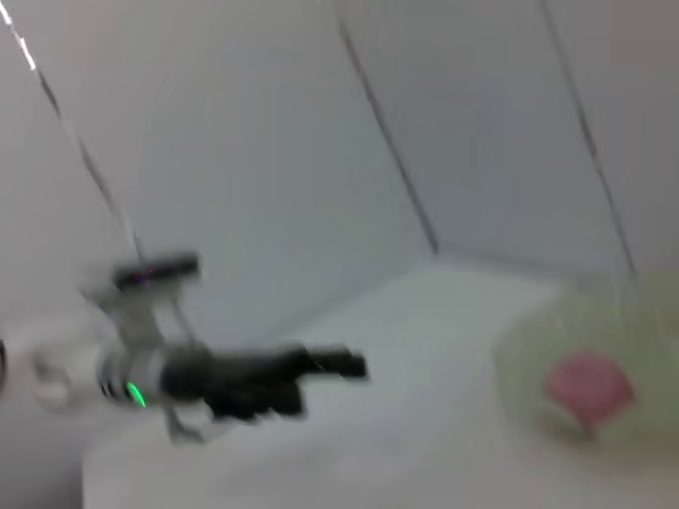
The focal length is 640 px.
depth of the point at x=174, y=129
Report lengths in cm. roughly 87.4 cm
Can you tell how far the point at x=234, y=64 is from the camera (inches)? roughly 35.3 in
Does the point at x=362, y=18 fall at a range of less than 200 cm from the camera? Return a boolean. true
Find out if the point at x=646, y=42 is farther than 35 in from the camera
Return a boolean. false
